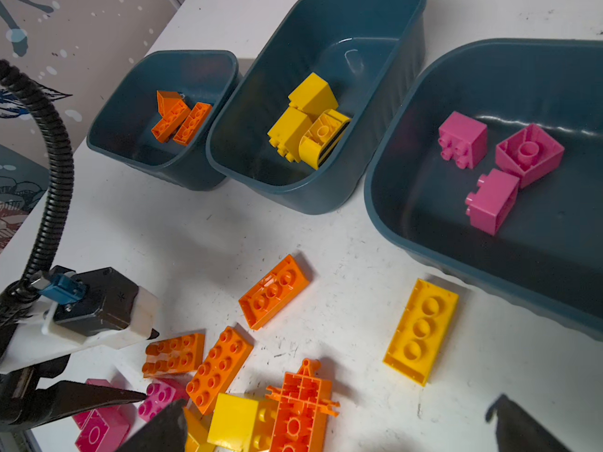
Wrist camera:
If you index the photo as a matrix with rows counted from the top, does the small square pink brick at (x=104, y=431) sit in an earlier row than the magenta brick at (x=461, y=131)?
no
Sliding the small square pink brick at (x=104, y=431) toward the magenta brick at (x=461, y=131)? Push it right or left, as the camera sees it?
right
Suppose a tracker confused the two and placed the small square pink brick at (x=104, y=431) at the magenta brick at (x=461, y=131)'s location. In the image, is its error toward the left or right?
right
